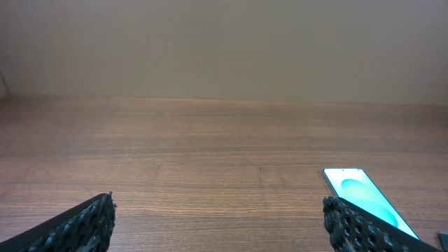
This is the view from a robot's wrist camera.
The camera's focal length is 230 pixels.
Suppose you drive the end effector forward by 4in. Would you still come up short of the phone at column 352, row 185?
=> Yep.
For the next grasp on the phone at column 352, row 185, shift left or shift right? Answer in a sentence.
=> In this image, the phone at column 352, row 185 sits on the gripper's right.
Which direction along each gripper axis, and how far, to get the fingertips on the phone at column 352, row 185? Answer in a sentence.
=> Using the gripper's own axes, the move from the fingertips to the phone at column 352, row 185 is 7.8in right, 6.4in down and 7.9in forward.
